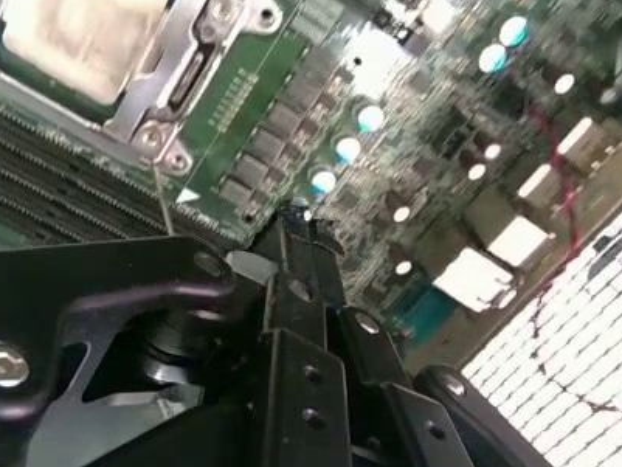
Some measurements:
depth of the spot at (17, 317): 2.9 inches
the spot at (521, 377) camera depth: 7.6 inches
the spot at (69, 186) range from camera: 8.3 inches
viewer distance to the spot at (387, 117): 8.4 inches
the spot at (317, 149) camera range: 8.5 inches
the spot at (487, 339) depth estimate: 8.4 inches
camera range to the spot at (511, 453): 4.0 inches
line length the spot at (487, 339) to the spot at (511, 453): 4.5 inches
